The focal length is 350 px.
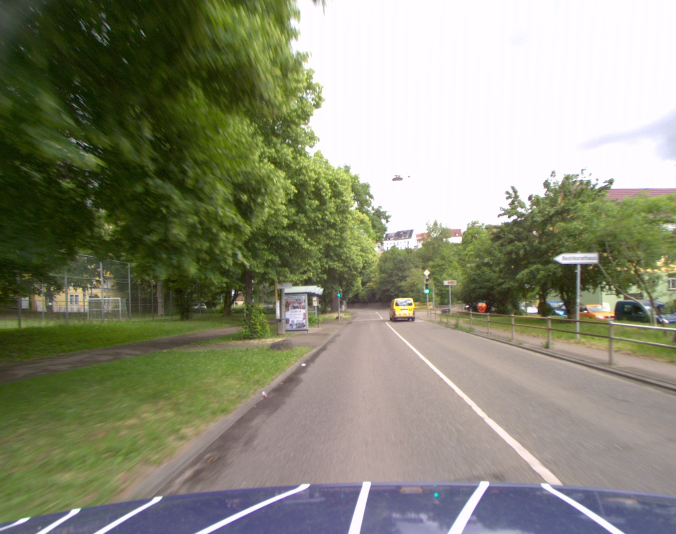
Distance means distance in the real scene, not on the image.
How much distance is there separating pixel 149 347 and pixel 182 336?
4.90 meters

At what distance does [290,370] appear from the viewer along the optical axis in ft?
28.9

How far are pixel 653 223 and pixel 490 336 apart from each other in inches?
274

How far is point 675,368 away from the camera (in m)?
6.28

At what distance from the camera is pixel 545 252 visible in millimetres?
17092

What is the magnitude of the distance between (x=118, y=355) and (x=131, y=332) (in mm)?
6218

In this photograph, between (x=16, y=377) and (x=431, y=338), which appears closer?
(x=16, y=377)

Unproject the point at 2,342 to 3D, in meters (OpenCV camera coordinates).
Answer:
(-11.34, 2.66, 12.71)

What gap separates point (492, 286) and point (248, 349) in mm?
20502

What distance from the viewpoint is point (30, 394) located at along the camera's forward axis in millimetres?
6747

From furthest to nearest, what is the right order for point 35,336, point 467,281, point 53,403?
point 467,281
point 35,336
point 53,403

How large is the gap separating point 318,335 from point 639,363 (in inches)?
558

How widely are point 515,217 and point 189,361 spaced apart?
17.1 meters

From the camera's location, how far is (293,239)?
1413 centimetres

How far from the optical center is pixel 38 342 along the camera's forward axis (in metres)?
13.6

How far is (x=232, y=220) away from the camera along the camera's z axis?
20.8 ft

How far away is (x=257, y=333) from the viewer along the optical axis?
15.4 m

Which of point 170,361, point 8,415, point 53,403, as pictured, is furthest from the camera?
point 170,361

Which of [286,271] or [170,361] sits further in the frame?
[286,271]

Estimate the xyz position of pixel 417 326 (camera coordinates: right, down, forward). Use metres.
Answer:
(5.16, 3.79, 21.62)

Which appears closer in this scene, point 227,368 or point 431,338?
point 227,368

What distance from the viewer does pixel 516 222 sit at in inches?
666

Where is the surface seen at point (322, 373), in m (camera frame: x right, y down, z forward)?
(-0.36, 2.67, 8.52)
